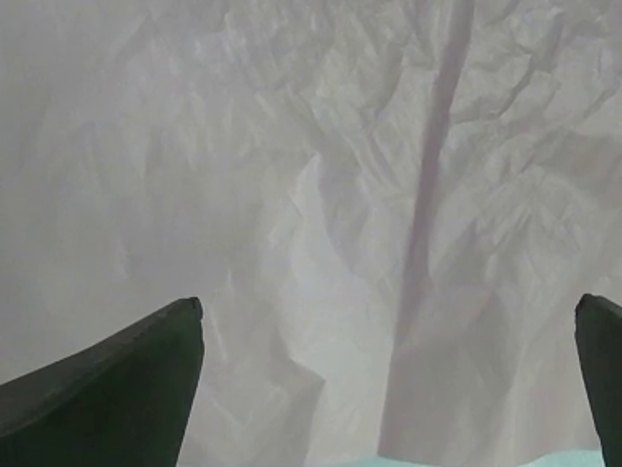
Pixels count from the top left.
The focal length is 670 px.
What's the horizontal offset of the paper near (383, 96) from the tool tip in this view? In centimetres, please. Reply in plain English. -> The left/right gap between the gripper fingers and the paper near (383, 96) measures 1.1 cm to the right.
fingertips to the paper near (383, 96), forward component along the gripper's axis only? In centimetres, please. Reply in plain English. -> To be level with the paper near (383, 96), the gripper must still advance 14.4 cm.
